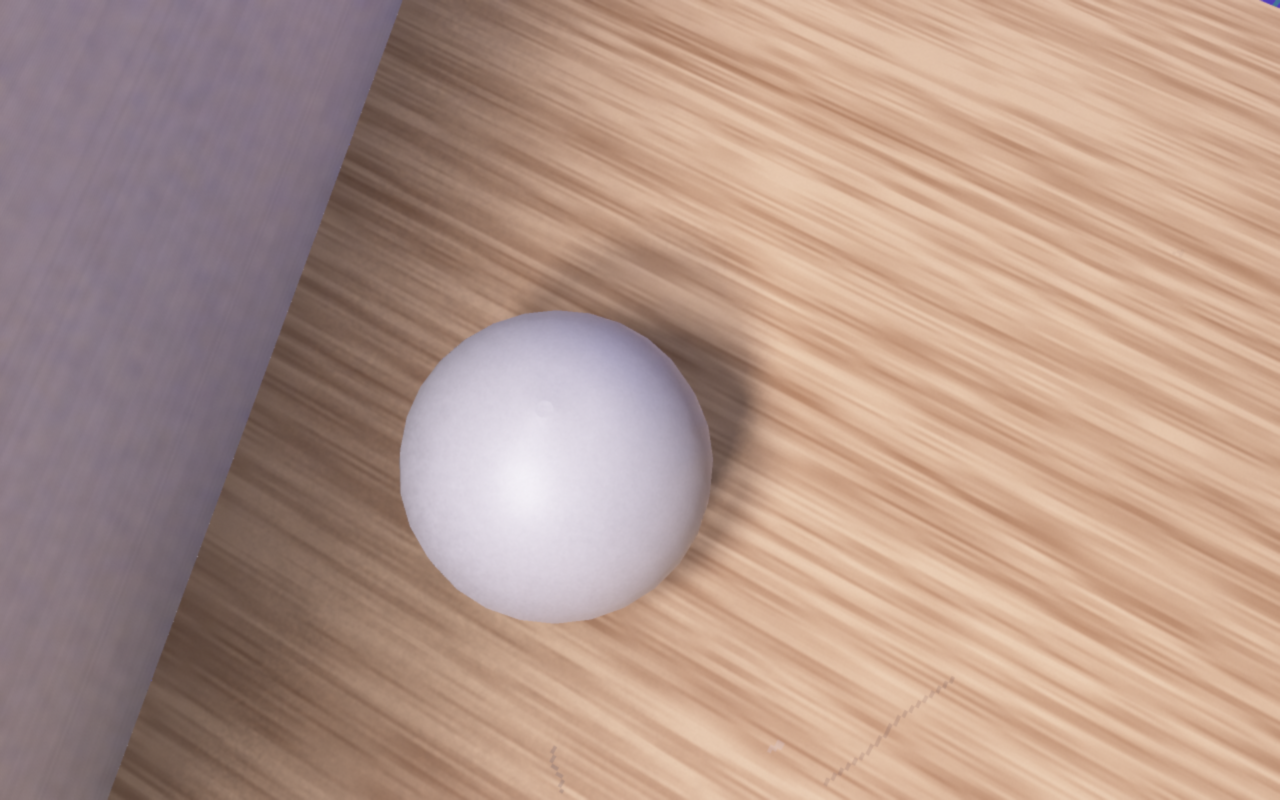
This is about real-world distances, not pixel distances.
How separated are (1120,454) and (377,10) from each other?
19.6 centimetres

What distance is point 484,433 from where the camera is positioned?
18.0 centimetres

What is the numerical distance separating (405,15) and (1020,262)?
0.525 feet

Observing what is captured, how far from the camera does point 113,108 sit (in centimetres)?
17.1

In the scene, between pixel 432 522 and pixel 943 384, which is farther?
pixel 943 384

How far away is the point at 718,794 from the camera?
0.694 ft

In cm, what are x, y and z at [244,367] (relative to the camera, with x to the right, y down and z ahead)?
(-8.2, -0.7, 23.4)

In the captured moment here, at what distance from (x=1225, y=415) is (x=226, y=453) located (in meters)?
0.21

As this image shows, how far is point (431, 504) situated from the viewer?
0.19 metres

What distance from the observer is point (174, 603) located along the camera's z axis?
0.22 m

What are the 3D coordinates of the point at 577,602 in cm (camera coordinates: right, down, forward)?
(-1.0, 3.4, 18.9)

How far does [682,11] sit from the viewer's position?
0.28 m

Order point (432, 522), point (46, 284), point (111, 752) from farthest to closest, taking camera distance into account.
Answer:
point (111, 752)
point (432, 522)
point (46, 284)

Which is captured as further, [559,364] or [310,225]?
[310,225]

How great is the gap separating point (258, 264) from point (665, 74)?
0.11 meters

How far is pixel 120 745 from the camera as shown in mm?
213

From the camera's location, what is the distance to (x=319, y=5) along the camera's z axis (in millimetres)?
235
